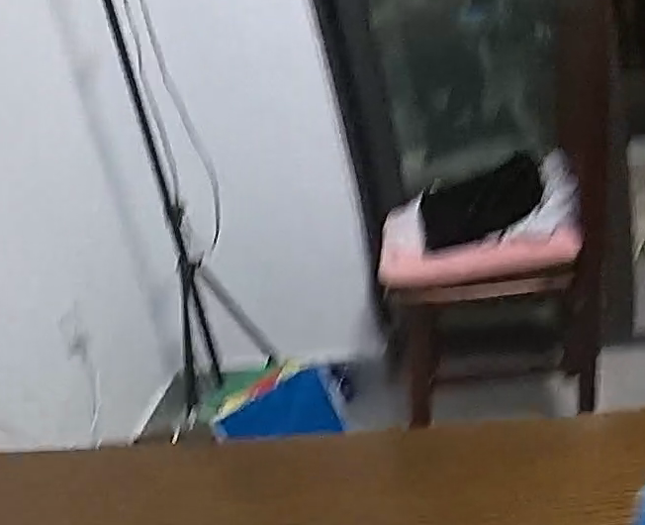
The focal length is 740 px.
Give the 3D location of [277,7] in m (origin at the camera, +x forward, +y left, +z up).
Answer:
(1.570, 0.084, 0.567)

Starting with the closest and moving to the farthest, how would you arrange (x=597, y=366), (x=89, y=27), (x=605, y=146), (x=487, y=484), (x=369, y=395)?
1. (x=487, y=484)
2. (x=605, y=146)
3. (x=597, y=366)
4. (x=89, y=27)
5. (x=369, y=395)

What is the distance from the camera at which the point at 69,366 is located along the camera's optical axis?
149.1cm

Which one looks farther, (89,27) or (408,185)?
(408,185)

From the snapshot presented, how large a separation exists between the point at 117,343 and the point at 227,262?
32.9cm

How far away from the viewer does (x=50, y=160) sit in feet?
5.025

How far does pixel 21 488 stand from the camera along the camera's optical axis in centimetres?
48.3

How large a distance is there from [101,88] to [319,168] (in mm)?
548

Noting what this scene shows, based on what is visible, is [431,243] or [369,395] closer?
[431,243]

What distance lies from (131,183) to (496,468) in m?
1.499

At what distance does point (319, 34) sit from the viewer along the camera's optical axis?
160.5 cm

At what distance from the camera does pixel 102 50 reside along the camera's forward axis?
163.8 cm

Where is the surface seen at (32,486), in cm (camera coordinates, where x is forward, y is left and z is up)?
(48.0, 20.6, -15.8)

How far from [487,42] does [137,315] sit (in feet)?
3.614

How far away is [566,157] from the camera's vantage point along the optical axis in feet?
4.665

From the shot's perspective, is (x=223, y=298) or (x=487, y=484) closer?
(x=487, y=484)

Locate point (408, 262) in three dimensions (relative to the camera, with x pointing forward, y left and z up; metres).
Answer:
(1.429, -0.166, 0.001)

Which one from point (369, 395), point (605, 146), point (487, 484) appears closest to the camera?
point (487, 484)

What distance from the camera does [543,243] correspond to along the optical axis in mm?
1335

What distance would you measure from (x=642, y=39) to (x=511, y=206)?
6.535 ft

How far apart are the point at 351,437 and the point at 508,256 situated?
93.4cm

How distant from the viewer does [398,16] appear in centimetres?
166.6

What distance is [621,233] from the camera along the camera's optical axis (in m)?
1.731
